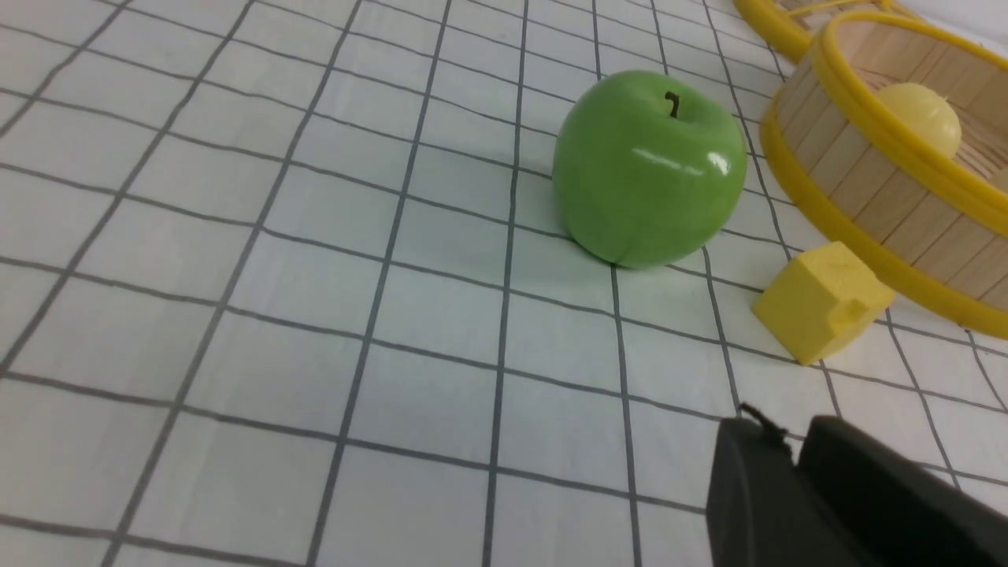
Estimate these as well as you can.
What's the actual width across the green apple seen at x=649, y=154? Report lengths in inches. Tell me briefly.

The breadth of the green apple seen at x=649, y=154 is about 3.0in.

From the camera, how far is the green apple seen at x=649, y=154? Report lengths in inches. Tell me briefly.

The range from the camera to the green apple seen at x=649, y=154 is 10.4in.

